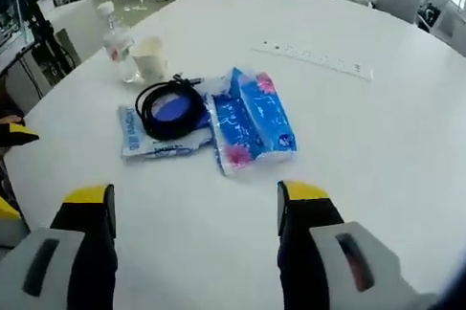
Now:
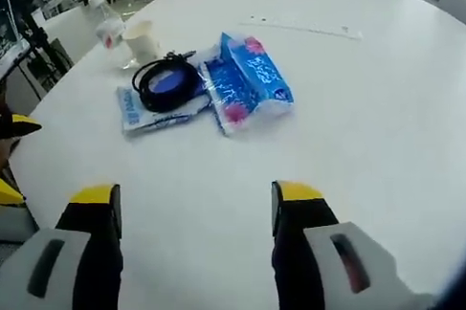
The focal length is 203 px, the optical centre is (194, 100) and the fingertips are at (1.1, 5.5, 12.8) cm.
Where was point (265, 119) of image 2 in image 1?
[268, 163]
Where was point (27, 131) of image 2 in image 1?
[24, 141]
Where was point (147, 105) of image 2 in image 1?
[149, 131]
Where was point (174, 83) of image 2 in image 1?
[178, 112]
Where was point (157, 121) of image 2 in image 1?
[157, 151]
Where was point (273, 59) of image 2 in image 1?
[281, 100]
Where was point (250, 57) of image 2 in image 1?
[259, 96]
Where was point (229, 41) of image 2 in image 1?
[240, 76]
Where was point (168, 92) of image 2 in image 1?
[171, 121]
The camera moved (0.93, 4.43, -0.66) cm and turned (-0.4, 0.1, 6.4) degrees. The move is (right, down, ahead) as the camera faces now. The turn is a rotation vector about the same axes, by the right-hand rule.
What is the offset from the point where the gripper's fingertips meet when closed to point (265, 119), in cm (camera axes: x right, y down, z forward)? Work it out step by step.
Same point in image 1: (268, 163)
Lens distortion: too large to triangulate
Depth by eye ≈ 25.0 cm
Right of the camera ≈ 9.2 cm
Down from the camera ≈ 2.4 cm
Offset = (right, down, depth) - fingertips = (9.2, 2.4, 25.0) - (1.1, 5.5, 12.8) = (8.1, -3.1, 12.2) cm
Between the fingers? no
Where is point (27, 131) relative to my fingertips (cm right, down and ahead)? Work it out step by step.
Same point in image 1: (24, 141)
Lens distortion: too large to triangulate
Depth by eye ≈ 21.5 cm
Right of the camera ≈ -24.0 cm
Down from the camera ≈ 4.5 cm
Offset = (right, down, depth) - fingertips = (-24.0, 4.5, 21.5) - (1.1, 5.5, 12.8) = (-25.1, -1.0, 8.7) cm
Between the fingers? no
